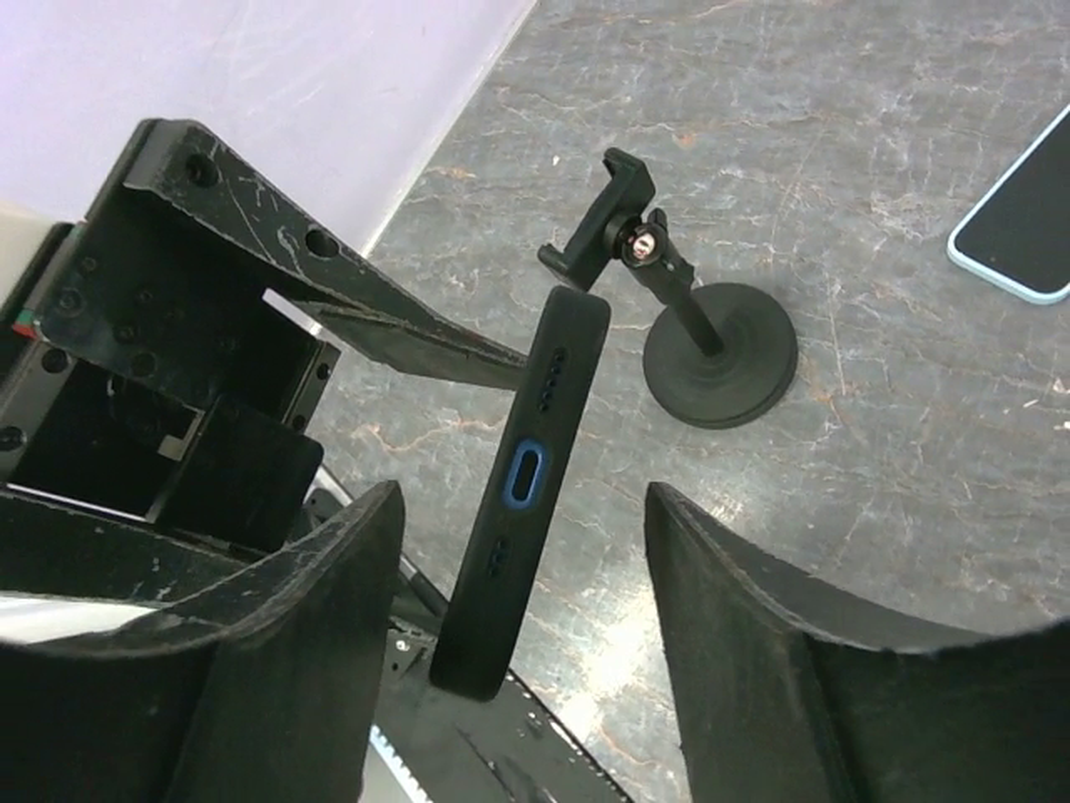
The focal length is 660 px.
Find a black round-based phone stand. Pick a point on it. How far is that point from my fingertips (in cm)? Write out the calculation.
Where the fingertips would meet: at (523, 494), depth ≈ 14.9 cm
Black round-based phone stand: at (719, 392), depth ≈ 46.7 cm
Ahead = object depth − fingertip depth = 46.7 − 14.9 = 31.8 cm
Right of the fingertips ≈ 13.6 cm
Down from the fingertips ≈ -2.8 cm
Total distance = √(ahead² + right² + down²) = √(31.8² + 13.6² + (-2.8)²) = 34.7 cm
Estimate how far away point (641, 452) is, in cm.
50.0
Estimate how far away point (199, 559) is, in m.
0.159
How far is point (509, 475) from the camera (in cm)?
10.6
